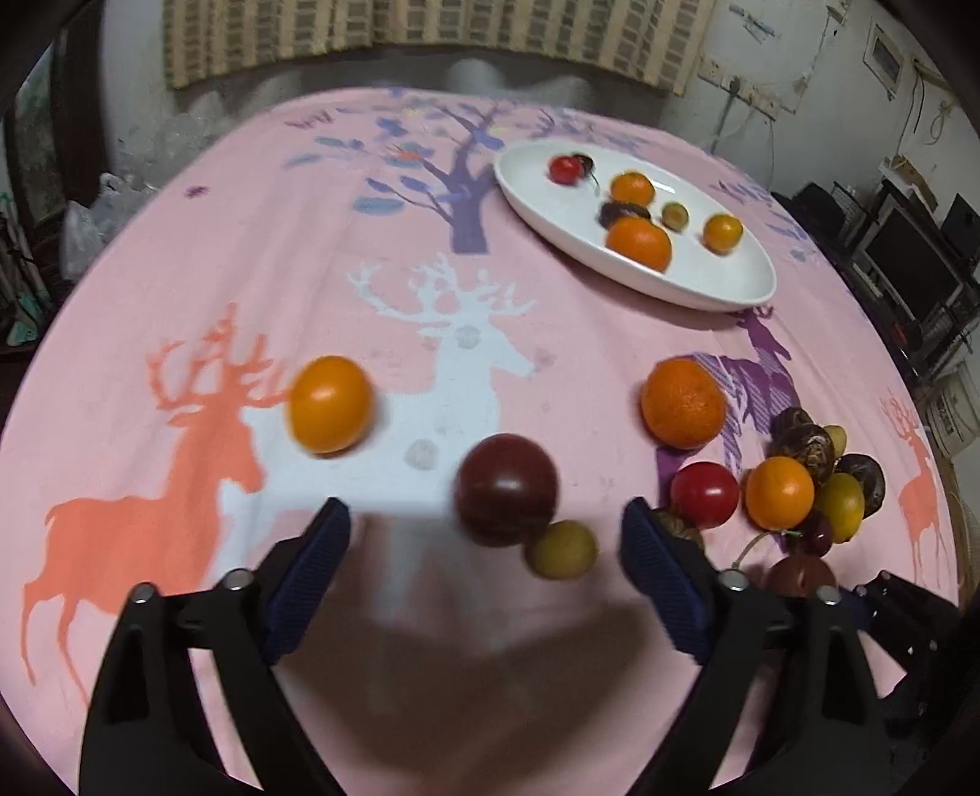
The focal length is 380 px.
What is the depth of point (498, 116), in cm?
39.8
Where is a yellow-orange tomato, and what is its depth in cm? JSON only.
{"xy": [331, 399], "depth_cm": 13.0}
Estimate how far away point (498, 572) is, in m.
0.130
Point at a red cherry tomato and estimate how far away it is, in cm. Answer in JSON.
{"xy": [702, 487], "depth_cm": 13.4}
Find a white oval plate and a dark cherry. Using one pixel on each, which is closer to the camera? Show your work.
White oval plate: at (563, 214), depth ≈ 26.9 cm
Dark cherry: at (505, 493), depth ≈ 11.5 cm
Compare the depths: 11.5 < 26.9
Answer: dark cherry
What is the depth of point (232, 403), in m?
0.144
